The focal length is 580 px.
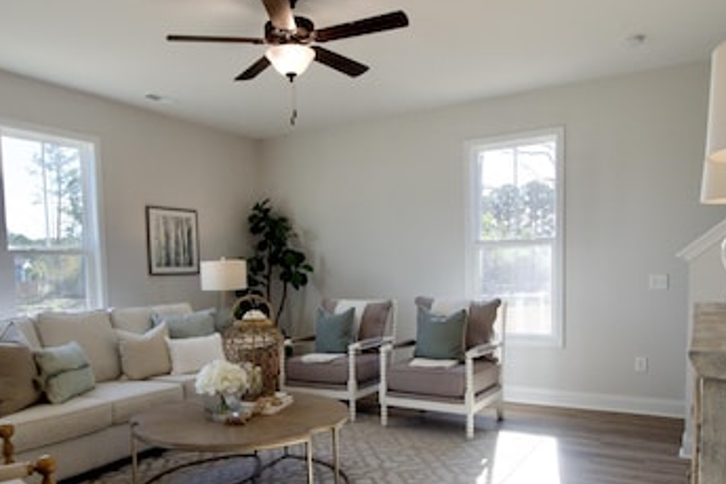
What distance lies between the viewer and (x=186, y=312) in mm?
4839

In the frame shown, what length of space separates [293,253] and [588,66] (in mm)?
3205

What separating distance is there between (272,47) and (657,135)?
3335 millimetres

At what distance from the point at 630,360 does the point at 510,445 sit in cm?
157

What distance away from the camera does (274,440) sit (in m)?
2.56

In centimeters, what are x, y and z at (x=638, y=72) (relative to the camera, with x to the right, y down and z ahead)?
(215, -130, 498)

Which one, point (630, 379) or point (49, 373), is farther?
point (630, 379)

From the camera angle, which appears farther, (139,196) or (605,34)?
(139,196)

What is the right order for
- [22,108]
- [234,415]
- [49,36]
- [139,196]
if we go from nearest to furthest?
1. [234,415]
2. [49,36]
3. [22,108]
4. [139,196]

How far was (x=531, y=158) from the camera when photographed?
5391 mm

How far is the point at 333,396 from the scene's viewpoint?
4650 millimetres

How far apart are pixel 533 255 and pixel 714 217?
4.44 feet

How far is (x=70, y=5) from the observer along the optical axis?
10.6 ft

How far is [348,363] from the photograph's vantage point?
15.3ft

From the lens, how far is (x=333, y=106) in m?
5.54

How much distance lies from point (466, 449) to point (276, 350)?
1511 mm

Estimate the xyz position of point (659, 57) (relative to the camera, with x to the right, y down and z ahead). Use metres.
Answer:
(2.16, -1.32, 4.67)

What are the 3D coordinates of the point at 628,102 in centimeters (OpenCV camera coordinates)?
(210, -109, 502)

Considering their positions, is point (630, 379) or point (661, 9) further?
point (630, 379)

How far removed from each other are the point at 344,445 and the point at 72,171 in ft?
10.2

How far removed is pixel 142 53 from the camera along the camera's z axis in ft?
13.1

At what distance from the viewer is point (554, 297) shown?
206 inches

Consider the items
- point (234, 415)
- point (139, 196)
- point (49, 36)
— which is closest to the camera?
point (234, 415)
